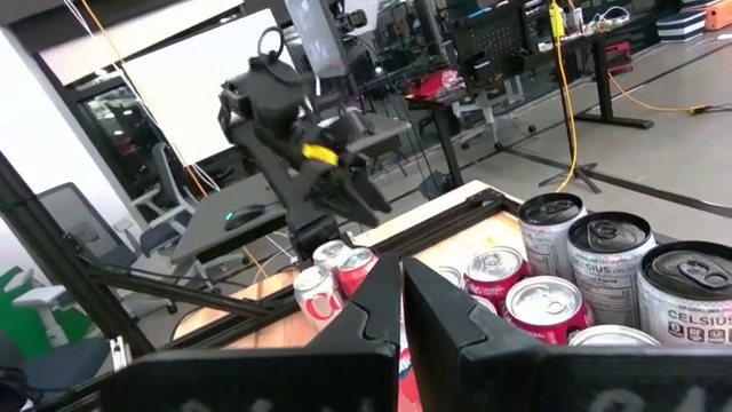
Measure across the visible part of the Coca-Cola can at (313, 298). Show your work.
True span: about 6.0 cm
Edge pixels: (299, 306), (337, 287)
Span in the image = sqrt((337 - 299)^2 + (306 - 287)^2) = 42 px
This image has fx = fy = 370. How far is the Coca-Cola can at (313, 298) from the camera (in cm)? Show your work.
Distance = focal length * true span / span in the image = 370 * 6.0 / 42 = 52.9 cm
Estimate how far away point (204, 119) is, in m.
3.140
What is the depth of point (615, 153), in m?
2.547
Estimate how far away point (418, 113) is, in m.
3.722
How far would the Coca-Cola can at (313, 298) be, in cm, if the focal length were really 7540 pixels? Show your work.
Distance = focal length * true span / span in the image = 7540 * 6.0 / 42 = 1077.1 cm
